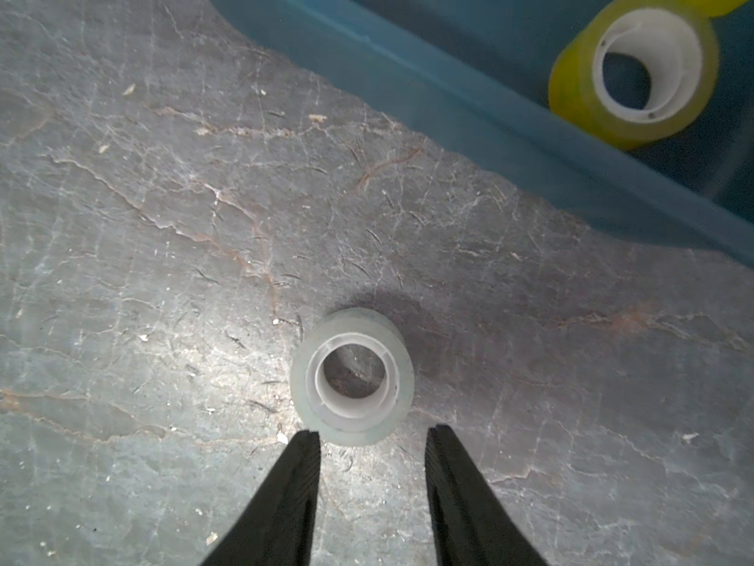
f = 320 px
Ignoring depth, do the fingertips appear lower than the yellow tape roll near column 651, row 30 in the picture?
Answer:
Yes.
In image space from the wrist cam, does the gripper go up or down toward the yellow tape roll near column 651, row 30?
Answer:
Up.
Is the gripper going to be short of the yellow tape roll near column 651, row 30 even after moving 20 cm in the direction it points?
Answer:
No.
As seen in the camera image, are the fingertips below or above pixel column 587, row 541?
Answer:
Above.
